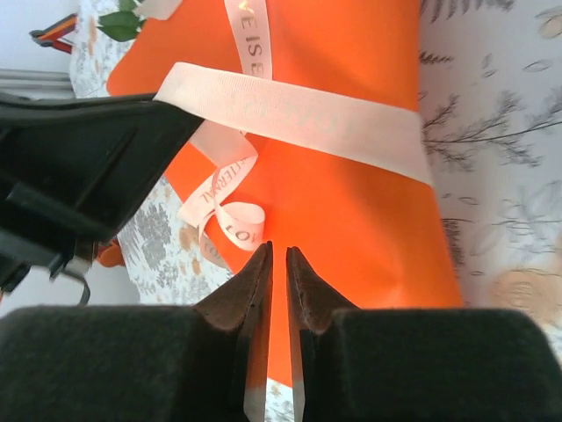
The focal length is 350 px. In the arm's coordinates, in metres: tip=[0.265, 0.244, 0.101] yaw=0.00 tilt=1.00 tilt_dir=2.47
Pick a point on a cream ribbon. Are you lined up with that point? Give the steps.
Cream ribbon: pixel (299, 119)
Spot straight below the gripper: (363, 225)
Error right in the image ≈ -0.010 m
Error up in the image ≈ 0.055 m
Image right, in the arm's axes = (cos(yaw), sin(yaw)) = (cos(0.00), sin(0.00)) = (1.000, 0.000)
Image up, in the arm's axes = (-sin(yaw), cos(yaw)) = (0.000, 1.000)
Move = error right × image right + error up × image up = -0.010 × (1.000, 0.000) + 0.055 × (0.000, 1.000) = (-0.010, 0.055) m
New position = tip + move = (0.265, 0.244) + (-0.010, 0.055) = (0.255, 0.299) m
Length of the move = √((-0.010)² + 0.055²) = 0.056 m
Lined up (within 0.02 m)? 0.056 ≥ 0.02, so no
